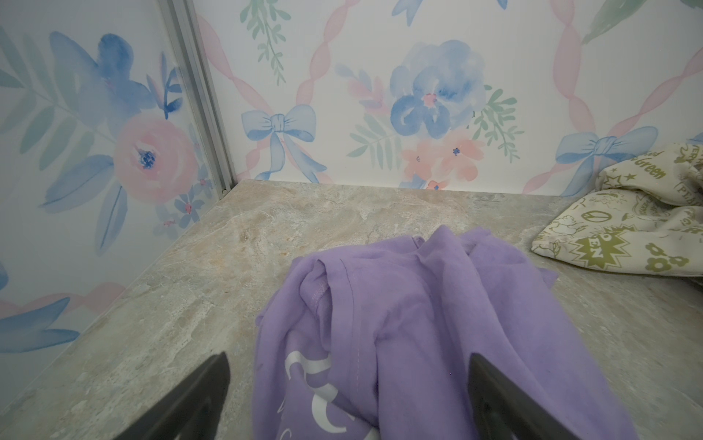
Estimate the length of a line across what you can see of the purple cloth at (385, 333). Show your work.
True size: about 23.4 cm
Edge pixels: (259, 333), (577, 333)
Size in pixels = 577 - 259 = 318 px
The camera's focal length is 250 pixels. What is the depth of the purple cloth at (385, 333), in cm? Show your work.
Distance = focal length * true size / size in pixels = 250 * 23.4 / 318 = 18.4 cm
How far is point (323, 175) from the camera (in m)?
0.502
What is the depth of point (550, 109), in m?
0.399
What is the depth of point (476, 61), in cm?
37.8
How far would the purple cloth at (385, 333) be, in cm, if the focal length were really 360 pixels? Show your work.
Distance = focal length * true size / size in pixels = 360 * 23.4 / 318 = 26.5 cm
